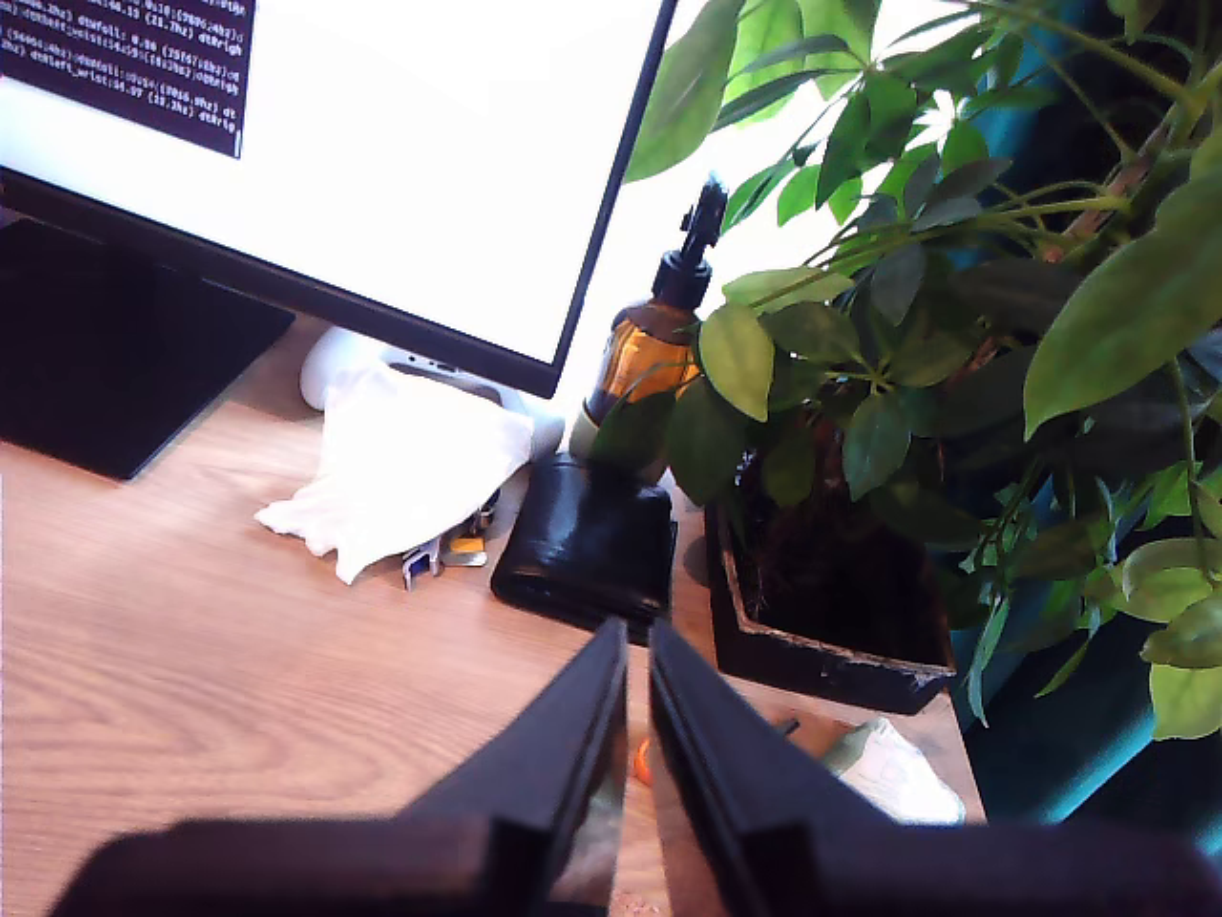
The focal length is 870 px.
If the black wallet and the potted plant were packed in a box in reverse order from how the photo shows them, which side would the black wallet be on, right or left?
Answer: right
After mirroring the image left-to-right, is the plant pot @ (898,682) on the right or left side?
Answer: left
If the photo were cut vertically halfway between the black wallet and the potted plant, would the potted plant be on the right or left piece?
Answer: right
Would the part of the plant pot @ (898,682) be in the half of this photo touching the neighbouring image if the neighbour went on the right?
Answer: yes
